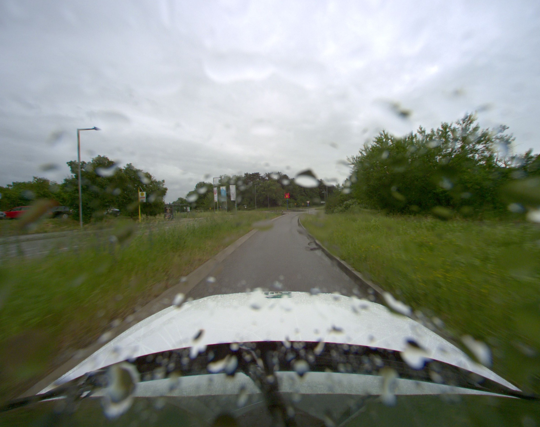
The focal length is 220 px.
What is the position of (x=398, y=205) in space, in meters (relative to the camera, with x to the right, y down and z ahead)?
(10.03, -0.59, 16.62)

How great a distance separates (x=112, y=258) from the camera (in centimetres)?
441

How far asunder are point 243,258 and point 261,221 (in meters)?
15.6

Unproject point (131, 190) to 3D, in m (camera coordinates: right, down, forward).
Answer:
(-16.67, -2.70, 25.92)

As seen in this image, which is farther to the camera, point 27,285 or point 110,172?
point 110,172

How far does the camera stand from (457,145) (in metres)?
12.8

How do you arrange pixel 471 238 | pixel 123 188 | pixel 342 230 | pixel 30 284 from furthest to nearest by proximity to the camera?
pixel 123 188
pixel 342 230
pixel 471 238
pixel 30 284

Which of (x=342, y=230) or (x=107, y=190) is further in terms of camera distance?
(x=107, y=190)

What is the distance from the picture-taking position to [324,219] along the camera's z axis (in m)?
15.8

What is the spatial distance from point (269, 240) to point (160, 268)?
6568 mm

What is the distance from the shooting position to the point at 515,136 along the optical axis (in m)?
11.0

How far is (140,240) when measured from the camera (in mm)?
6292

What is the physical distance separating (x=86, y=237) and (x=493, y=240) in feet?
30.1

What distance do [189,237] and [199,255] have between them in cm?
140

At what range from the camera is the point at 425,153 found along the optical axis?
11.7 m

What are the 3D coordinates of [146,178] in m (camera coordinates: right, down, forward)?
(-15.84, -4.41, 27.70)

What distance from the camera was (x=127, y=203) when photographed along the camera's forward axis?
26.1 metres

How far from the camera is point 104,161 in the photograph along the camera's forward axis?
21.6 meters

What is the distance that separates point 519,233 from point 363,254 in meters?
2.88

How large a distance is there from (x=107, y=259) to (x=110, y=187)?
2122 centimetres

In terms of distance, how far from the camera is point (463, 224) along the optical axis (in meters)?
5.54

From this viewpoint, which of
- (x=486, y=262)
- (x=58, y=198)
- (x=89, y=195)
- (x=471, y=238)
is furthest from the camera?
(x=58, y=198)
